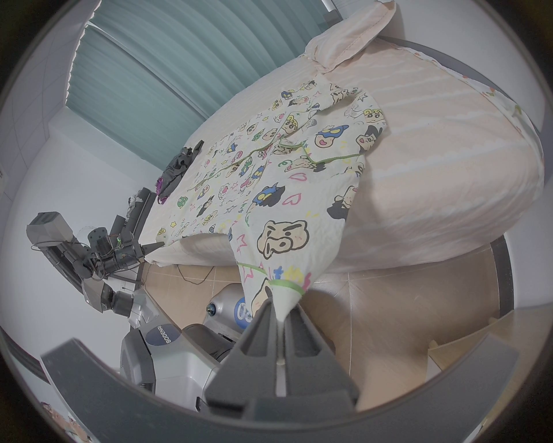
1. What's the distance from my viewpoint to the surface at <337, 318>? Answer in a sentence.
The estimated depth of the surface at <337, 318> from the camera is 46.2 cm.
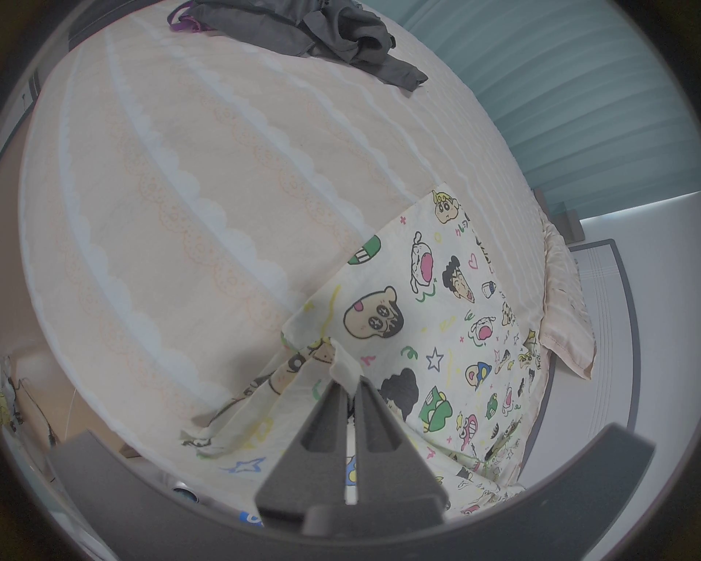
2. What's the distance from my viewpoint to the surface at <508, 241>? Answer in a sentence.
The estimated depth of the surface at <508, 241> from the camera is 32.4 cm.
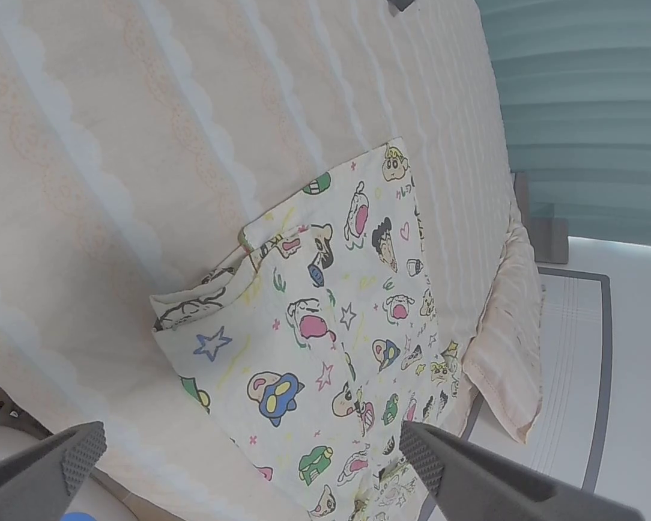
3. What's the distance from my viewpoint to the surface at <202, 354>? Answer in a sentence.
The estimated depth of the surface at <202, 354> from the camera is 15.5 cm.
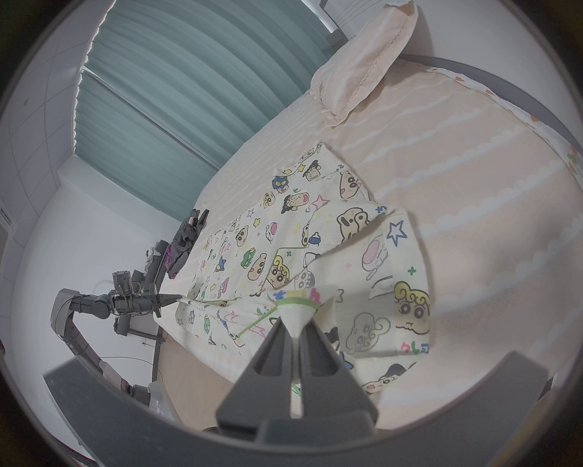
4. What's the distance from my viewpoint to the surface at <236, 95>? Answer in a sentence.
The estimated depth of the surface at <236, 95> from the camera is 109.0 cm.
